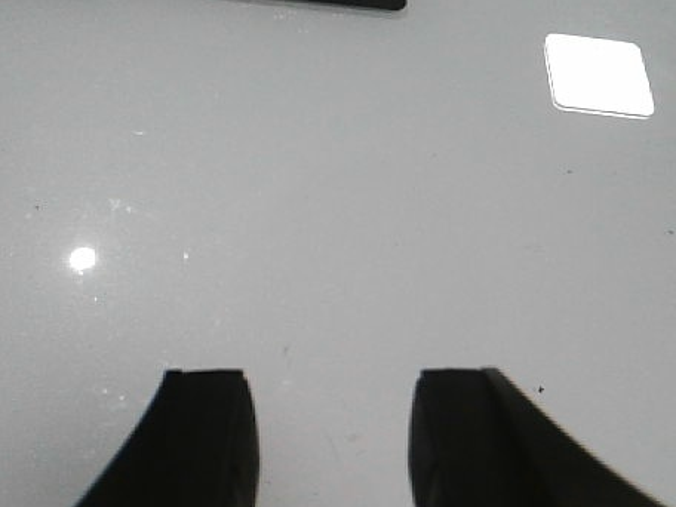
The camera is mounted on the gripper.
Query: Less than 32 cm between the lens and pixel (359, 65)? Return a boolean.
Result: false
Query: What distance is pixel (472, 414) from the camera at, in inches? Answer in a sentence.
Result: The distance between the lens and pixel (472, 414) is 4 in.
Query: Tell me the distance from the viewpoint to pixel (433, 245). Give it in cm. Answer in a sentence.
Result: From the viewpoint of this photo, pixel (433, 245) is 48 cm away.
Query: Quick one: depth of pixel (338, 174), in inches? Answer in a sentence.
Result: Measured from the camera, pixel (338, 174) is 20 in away.
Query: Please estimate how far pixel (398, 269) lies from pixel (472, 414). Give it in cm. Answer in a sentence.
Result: The estimated distance from pixel (472, 414) to pixel (398, 269) is 36 cm.
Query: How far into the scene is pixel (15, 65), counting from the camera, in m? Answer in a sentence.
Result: The camera is separated from pixel (15, 65) by 0.51 m.
